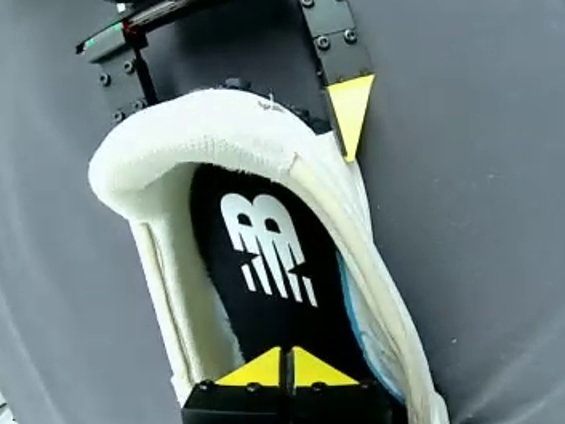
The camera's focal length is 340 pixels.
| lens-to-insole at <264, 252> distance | 14.2 cm |
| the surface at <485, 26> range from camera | 15.0 cm |
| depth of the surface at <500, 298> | 16.0 cm |
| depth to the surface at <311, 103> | 17.3 cm |
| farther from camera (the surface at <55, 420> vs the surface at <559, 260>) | The surface at <55, 420> |
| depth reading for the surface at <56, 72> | 20.5 cm |
